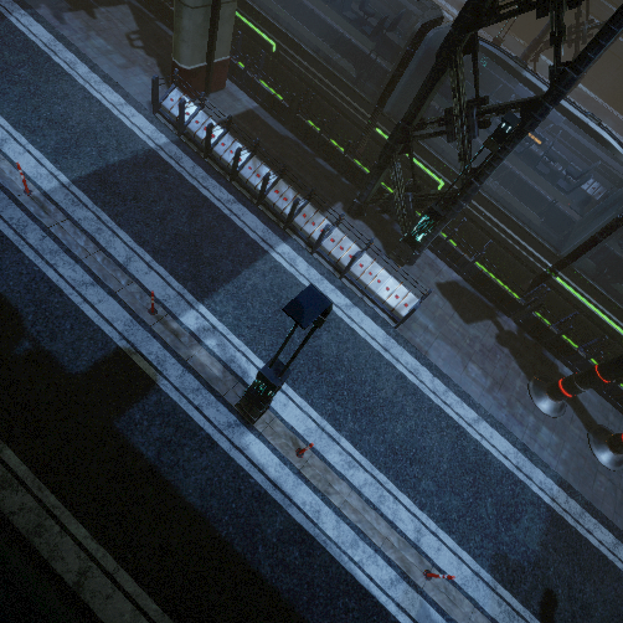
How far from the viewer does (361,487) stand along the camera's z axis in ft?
31.1

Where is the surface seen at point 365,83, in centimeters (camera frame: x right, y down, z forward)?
(211, -892, 1592)

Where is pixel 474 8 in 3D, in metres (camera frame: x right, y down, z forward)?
(3.54, -6.57, 8.88)

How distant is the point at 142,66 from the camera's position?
14.6 metres

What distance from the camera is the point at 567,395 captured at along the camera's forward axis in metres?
12.2

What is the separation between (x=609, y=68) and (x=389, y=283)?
29165 millimetres

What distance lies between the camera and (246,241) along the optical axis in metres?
12.1

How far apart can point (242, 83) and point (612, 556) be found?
19564mm

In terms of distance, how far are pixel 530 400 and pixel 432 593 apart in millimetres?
6762

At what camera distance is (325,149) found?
49.3ft

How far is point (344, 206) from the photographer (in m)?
14.4

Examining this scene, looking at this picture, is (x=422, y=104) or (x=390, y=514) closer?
(x=390, y=514)

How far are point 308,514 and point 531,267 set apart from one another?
449 inches

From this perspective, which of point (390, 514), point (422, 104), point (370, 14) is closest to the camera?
point (390, 514)

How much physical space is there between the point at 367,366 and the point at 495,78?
2133cm

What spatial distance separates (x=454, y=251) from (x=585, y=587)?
10.3m

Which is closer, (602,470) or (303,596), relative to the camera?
(303,596)

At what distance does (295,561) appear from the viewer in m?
8.20

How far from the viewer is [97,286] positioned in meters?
9.85

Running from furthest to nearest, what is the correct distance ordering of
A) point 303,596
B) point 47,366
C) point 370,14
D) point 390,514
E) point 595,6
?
1. point 595,6
2. point 370,14
3. point 390,514
4. point 47,366
5. point 303,596

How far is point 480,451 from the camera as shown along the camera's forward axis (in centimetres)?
1107

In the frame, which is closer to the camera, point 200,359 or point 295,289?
point 200,359

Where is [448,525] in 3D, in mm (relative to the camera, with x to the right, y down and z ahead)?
(3381, 5301, 9680)
